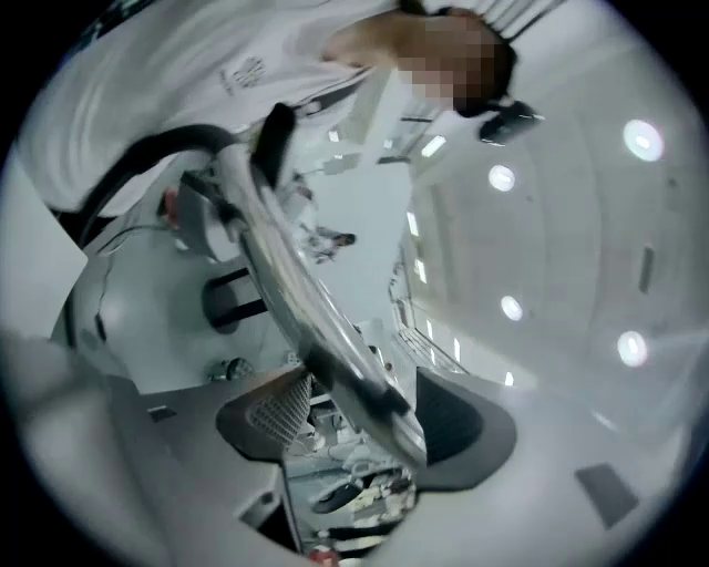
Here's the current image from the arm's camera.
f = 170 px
Compared with the spot at x=232, y=317, is the spot at x=261, y=315 farther from the camera? Answer in JSON.

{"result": true}

With the spot at x=270, y=364 as zero, what's the depth of the spot at x=412, y=366? Measure in metres. Roughly is fine. Answer in JSON.

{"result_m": 2.6}

Range to the spot at x=317, y=431? Measure in metres. Roughly is fine. Answer in JSON.

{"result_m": 2.4}

how far the spot at x=261, y=315 from the spot at x=232, y=317
Measure in metres. Roughly is fine. Answer in JSON.

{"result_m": 1.0}

What is the direct line distance between the spot at x=270, y=364 and the spot at x=412, y=366? Measure in metres. Roughly is fine. Answer in JSON.

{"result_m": 4.0}

